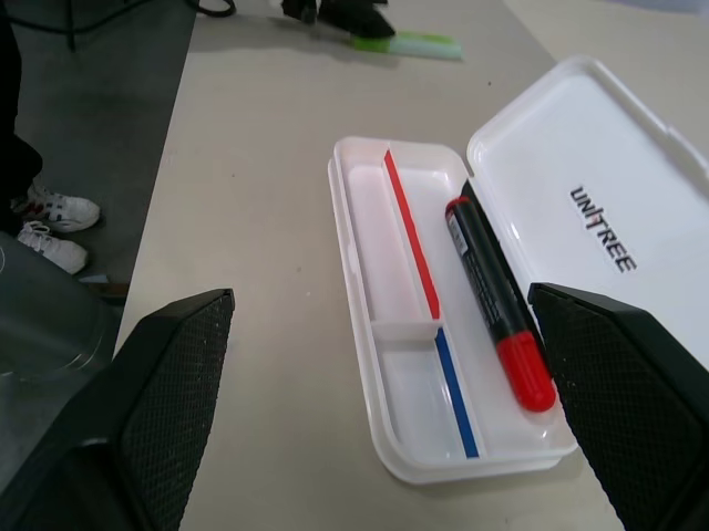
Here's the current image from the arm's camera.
The real-world distance between the red marker located at <496, 308> and the point at <162, 460> is approximately 7.7 inches.
Of the point at <350, 80> and the red marker located at <496, 308>, nearest the camera position is the red marker located at <496, 308>.
The point at <316, 395> is at a depth of 7.5 inches.
Relative to the camera, the point at <162, 460> sits at a depth of 2.5 inches.
Relative to the camera, the point at <383, 376> sits at a depth of 8.0 inches.
The distance from the camera to the point at <164, 174> is 10.4 inches.
